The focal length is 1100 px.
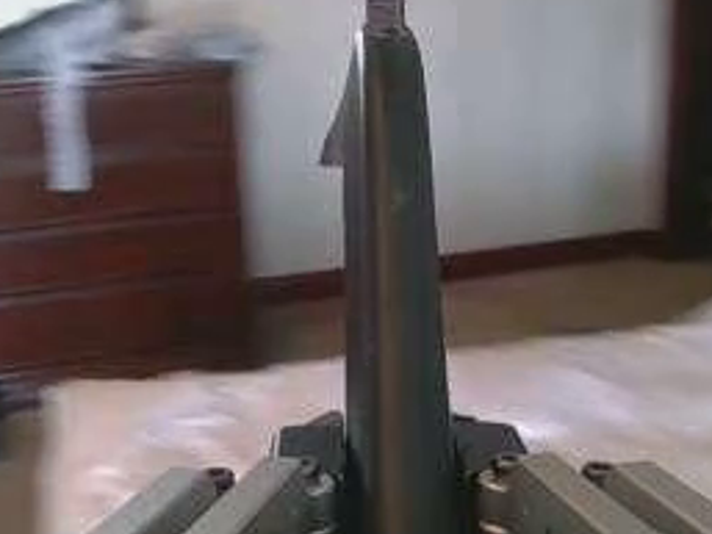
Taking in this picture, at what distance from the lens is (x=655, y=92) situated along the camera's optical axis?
12.813 ft

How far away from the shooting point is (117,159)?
9.531ft

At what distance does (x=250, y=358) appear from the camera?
10.439ft

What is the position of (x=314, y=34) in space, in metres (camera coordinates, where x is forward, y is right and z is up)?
(3.470, -0.133, 0.749)

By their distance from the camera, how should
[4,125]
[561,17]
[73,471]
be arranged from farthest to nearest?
[561,17]
[4,125]
[73,471]

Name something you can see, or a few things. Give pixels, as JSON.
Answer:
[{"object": "black clothes hanger", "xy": [397, 267]}]

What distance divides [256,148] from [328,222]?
351 mm

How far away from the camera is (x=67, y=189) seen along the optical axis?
2872 millimetres

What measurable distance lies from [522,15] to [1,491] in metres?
2.251

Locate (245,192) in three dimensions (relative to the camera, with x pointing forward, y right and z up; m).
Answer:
(3.057, -0.311, 0.212)

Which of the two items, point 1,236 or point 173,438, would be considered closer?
point 173,438

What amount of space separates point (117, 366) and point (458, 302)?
3.803ft

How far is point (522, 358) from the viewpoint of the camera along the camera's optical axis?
1.646 metres

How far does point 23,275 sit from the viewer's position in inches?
114.90

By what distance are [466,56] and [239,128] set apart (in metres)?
1.016

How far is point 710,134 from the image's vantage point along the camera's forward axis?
12.652ft

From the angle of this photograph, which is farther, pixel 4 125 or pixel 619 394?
pixel 4 125

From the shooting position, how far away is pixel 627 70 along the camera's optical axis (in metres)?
3.846
